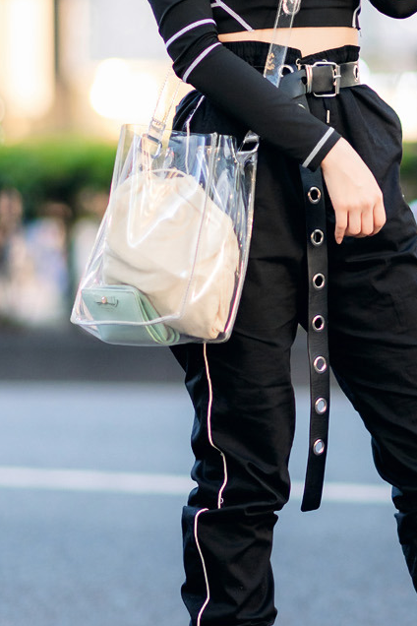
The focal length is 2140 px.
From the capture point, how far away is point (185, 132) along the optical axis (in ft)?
11.6

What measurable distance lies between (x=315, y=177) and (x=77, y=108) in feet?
101

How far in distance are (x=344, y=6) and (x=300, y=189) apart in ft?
1.07

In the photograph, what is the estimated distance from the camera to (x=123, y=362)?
1296 cm

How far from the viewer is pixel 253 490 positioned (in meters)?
3.50

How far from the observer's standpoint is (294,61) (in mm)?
3515

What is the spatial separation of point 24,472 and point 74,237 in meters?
5.07

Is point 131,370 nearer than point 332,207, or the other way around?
point 332,207

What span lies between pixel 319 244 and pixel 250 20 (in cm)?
39

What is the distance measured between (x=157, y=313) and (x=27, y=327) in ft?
33.7

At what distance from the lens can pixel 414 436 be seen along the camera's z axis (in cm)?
348

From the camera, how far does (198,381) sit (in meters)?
3.54

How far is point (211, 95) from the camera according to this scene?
3.44 m

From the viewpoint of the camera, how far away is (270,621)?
3.52 m

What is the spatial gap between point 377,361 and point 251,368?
206 mm

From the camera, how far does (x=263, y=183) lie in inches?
138

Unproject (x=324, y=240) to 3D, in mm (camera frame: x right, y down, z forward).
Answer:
(188, -118, 3476)

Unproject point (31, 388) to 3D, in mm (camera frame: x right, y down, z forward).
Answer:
(-1061, 450, 12966)

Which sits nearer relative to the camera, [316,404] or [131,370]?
[316,404]

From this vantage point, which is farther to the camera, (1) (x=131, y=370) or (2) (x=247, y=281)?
(1) (x=131, y=370)

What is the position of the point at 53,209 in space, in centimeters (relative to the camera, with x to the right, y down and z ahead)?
(-98, -66, 1354)
